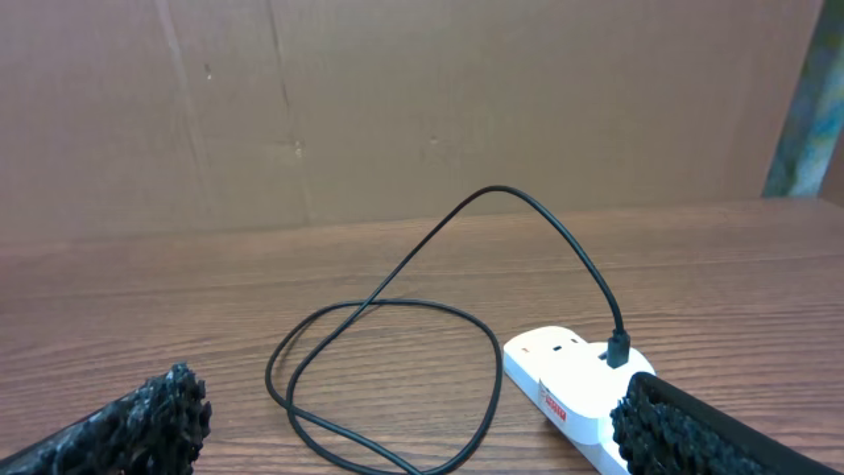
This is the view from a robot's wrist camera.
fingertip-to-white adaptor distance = 7.9 in
